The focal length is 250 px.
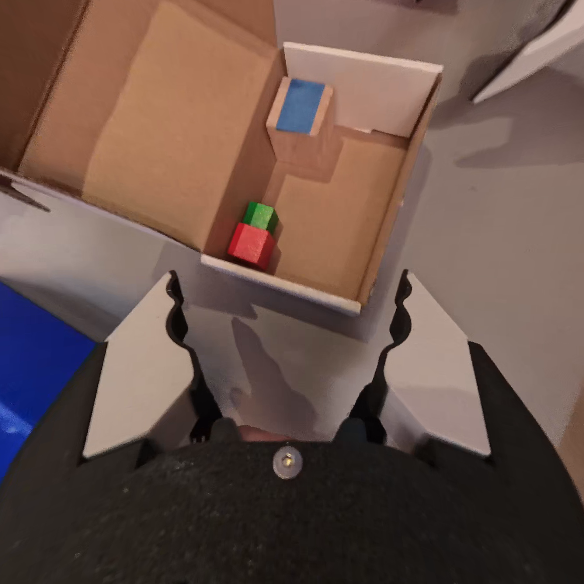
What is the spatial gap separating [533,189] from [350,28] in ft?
0.675

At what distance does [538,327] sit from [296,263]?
176 millimetres

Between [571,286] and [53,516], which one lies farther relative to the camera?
[571,286]

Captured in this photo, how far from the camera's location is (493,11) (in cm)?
20.0

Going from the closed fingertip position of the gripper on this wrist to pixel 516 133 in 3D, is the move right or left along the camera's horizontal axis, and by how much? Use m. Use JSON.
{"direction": "right", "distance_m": 0.171}

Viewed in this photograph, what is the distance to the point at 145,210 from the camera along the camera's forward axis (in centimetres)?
14.8

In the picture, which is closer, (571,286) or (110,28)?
(110,28)

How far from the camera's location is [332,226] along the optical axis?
0.652ft

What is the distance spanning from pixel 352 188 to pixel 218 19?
0.136 meters

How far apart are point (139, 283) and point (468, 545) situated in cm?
24.7

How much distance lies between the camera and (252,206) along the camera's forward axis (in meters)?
0.187

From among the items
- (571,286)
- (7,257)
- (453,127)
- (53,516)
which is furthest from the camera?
(7,257)

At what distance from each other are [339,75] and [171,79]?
109 millimetres

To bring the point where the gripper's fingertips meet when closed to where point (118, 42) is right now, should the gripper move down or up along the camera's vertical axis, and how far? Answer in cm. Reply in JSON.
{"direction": "up", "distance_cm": 12.9}

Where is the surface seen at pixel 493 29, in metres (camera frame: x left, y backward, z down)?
(-0.163, -0.198, -0.212)

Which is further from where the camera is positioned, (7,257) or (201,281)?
(7,257)

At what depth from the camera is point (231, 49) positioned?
155 mm

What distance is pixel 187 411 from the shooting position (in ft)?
0.217

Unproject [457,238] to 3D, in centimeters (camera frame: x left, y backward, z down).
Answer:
(-12.5, -18.4, -4.0)

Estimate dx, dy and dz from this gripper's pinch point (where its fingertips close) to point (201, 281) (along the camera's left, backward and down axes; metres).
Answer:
(0.077, -0.057, 0.005)

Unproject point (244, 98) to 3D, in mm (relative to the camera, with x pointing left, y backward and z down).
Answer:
(31, -158, -125)

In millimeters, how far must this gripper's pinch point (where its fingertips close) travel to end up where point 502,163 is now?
183

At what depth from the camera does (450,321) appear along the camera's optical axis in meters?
0.093

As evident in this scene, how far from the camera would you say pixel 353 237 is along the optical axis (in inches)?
7.69

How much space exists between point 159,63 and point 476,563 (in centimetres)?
23.5

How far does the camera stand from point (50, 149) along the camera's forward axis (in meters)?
0.135

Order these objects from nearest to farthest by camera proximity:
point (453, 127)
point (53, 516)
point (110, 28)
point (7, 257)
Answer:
point (53, 516), point (110, 28), point (453, 127), point (7, 257)
